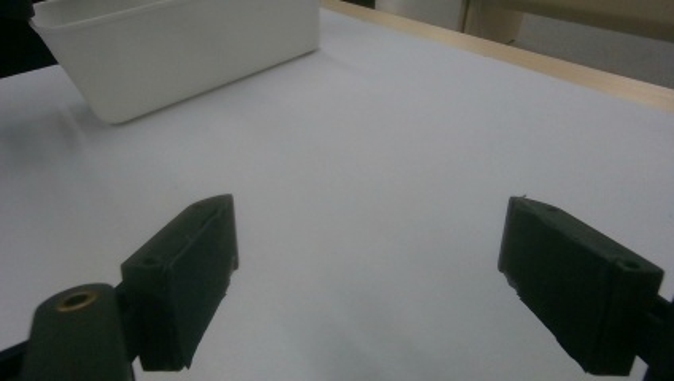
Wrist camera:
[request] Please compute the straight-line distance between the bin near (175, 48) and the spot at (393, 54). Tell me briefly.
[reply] Best guess: 240 mm.
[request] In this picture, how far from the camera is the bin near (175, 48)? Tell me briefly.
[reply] Estimated at 326 mm.
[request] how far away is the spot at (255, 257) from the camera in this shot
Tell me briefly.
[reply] About 216 mm from the camera.
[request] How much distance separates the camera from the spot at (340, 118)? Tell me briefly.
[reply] Close to 322 mm.
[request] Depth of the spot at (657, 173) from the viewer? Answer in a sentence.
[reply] It's roughly 247 mm from the lens.
